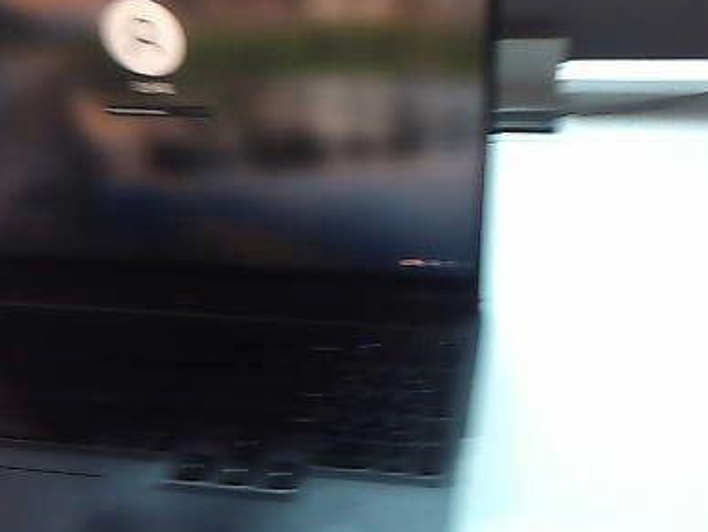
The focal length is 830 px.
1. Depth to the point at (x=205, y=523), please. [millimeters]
357 mm
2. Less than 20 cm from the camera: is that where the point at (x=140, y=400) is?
No
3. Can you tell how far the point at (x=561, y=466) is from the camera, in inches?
15.6 in
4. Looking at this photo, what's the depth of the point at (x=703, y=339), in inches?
18.5 in
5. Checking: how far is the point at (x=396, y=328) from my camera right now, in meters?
0.466 m
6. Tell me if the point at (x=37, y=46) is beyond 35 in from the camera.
No
